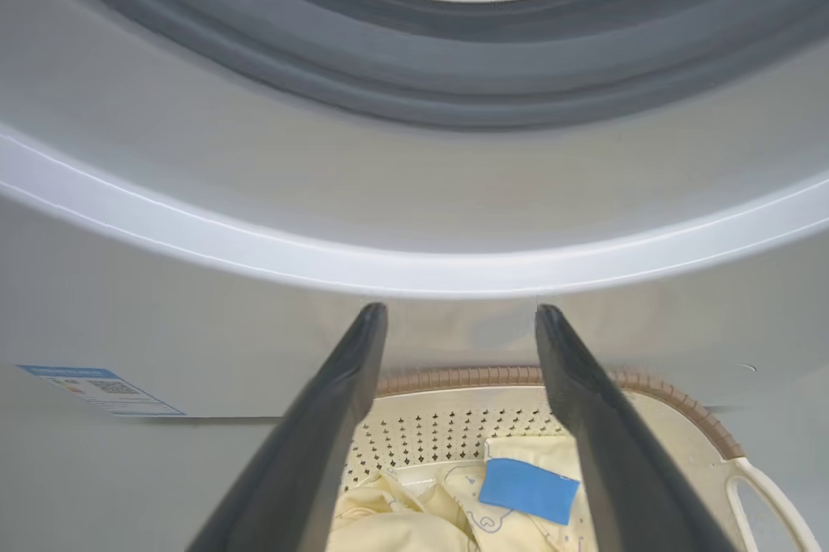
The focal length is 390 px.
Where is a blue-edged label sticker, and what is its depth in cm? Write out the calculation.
Position in the image: (522, 487)
Endpoints: (485, 477), (572, 501)
Apparent size = √((572 - 485)² + (501 - 477)²) = 90 px
Actual size ≈ 6.1 cm
Depth = focal length · actual size / apparent size = 390 · 6.1 / 90 = 26.4 cm
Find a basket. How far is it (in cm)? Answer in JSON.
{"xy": [446, 408], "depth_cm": 26.5}
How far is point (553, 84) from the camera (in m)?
0.121
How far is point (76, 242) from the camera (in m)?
0.150
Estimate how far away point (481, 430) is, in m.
0.283
